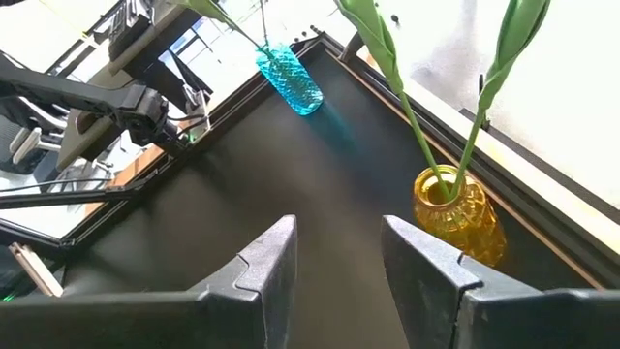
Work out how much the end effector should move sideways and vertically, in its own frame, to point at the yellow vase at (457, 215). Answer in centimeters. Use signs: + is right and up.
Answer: (9.0, -5.0)
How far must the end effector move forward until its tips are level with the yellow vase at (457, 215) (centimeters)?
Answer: 10.3
